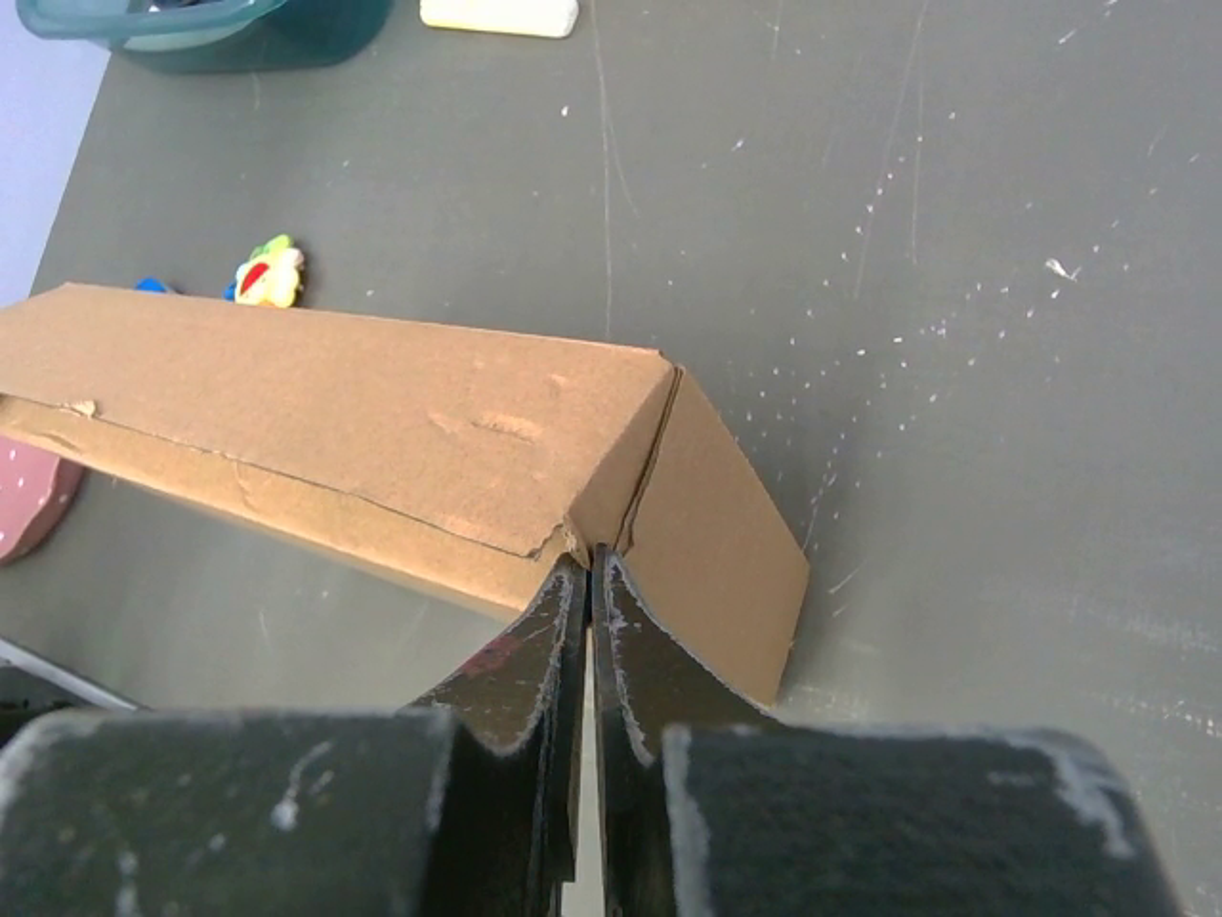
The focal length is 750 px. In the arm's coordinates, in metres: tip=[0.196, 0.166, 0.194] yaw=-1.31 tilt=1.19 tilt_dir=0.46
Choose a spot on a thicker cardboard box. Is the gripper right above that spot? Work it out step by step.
Thicker cardboard box: at (447, 457)
Where the gripper would land: (662, 586)
Error right in the picture ≈ -0.025 m
Error up in the picture ≈ 0.021 m
Picture right, in the arm's axes = (cos(yaw), sin(yaw)) = (cos(-1.31), sin(-1.31)) = (0.258, -0.966)
Picture up, in the arm's axes = (-sin(yaw), cos(yaw)) = (0.966, 0.258)
Move = error right * picture right + error up * picture up = -0.025 * (0.258, -0.966) + 0.021 * (0.966, 0.258) = (0.014, 0.030) m
New position = tip + move = (0.196, 0.166) + (0.014, 0.030) = (0.210, 0.196) m
Length of the move = sqrt(0.014^2 + 0.030^2) = 0.033 m
Lined up (within 0.02 m)? 0.033 >= 0.02, so no
